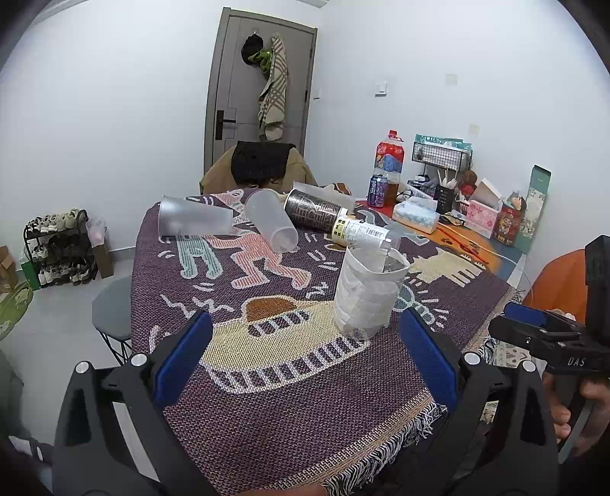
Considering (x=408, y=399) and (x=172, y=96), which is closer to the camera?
(x=408, y=399)

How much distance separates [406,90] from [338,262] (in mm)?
1239

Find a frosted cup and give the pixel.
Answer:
(195, 220)

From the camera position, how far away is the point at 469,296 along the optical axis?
0.356 meters

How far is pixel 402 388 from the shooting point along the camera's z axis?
198mm

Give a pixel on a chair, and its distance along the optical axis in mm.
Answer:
(263,168), 1129 mm

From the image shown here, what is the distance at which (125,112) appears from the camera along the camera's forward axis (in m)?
1.103

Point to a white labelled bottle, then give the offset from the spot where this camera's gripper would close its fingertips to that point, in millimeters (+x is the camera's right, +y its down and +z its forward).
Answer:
[360,231], offset (106, -61, 311)

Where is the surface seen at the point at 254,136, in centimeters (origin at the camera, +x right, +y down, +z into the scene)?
(-41.6, -89.7, 176.0)

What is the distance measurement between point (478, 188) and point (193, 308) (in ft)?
3.281

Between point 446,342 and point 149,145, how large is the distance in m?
1.907

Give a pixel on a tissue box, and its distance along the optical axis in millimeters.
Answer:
(415, 216), 655 millimeters

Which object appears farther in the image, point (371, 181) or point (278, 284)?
point (371, 181)

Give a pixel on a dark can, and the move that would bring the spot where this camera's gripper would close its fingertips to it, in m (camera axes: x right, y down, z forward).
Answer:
(314, 211), offset (0.021, -0.110, 0.385)

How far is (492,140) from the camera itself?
727 millimetres

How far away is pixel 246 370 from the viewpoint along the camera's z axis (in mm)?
209

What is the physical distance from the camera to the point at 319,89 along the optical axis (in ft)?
5.548

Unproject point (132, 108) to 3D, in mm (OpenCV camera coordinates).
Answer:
(-1238, -979, 1125)

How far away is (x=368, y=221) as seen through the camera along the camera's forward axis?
65.5cm

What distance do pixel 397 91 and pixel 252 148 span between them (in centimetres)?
92.3

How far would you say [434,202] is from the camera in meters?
0.629

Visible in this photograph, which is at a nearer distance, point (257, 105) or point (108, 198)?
point (108, 198)

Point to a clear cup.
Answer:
(271,220)
